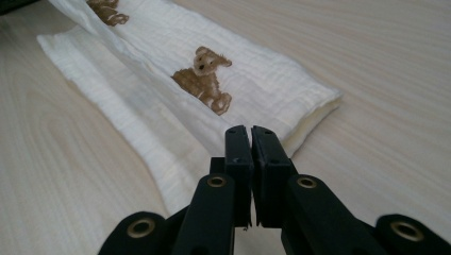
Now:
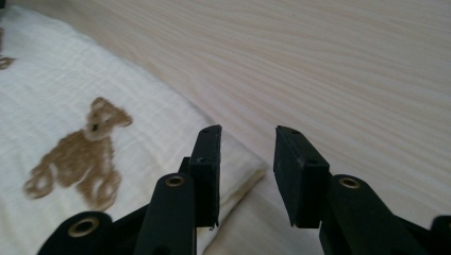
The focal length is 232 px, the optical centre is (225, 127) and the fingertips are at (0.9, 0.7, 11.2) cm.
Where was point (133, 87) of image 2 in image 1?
[230, 40]
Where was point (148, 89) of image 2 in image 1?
[243, 42]
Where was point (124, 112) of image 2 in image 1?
[224, 57]
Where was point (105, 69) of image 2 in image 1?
[205, 27]
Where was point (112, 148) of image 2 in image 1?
[217, 80]
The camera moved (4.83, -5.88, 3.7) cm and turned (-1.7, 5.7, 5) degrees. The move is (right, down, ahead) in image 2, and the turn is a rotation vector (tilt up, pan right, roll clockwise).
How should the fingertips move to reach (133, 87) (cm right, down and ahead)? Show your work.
In image 1: (230, 40)
Lens distortion: small
Corrected for the turn = (230, 40) rotated by (1.7, -5.7, -5) degrees = (199, 33)
Shift in x = 199 − 133 = 66 px
Pixels from centre = 199 − 225 = -26 px
Depth = (focal length × move right − pixels from centre × move ahead) ÷ shift = (232 × 4.83 − (-26) × 3.7) ÷ 66 = (1120.56 − (-96.2)) ÷ 66 = 1216.76 ÷ 66 = 18.4 cm
Right of the camera = (x − centre x) × depth ÷ focal length = (133 − 225) × 18.4 ÷ 232 = -7.3 cm
Down from the camera = (y − centre y) × depth ÷ focal length = (87 − 127) × 18.4 ÷ 232 = -3.2 cm
Offset = (right, down, depth) − fingertips = (-7.3, -3.2, 18.4) − (0.9, 0.7, 11.2) = (-8.2, -3.9, 7.2) cm
Between the fingers? no
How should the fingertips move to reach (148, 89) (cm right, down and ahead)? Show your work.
In image 1: (243, 42)
Lens distortion: small
Corrected for the turn = (243, 42) rotated by (1.7, -5.7, -5) degrees = (212, 34)
Shift in x = 212 − 148 = 64 px
Pixels from centre = 212 − 225 = -13 px
Depth = (focal length × move right − pixels from centre × move ahead) ÷ shift = (232 × 4.83 − (-13) × 3.7) ÷ 64 = (1120.56 − (-48.1)) ÷ 64 = 1168.66 ÷ 64 = 18.3 cm
Right of the camera = (x − centre x) × depth ÷ focal length = (148 − 225) × 18.3 ÷ 232 = -6.1 cm
Down from the camera = (y − centre y) × depth ÷ focal length = (89 − 127) × 18.3 ÷ 232 = -3.0 cm
Offset = (right, down, depth) − fingertips = (-6.1, -3.0, 18.3) − (0.9, 0.7, 11.2) = (-7.0, -3.7, 7.1) cm
Between the fingers? no
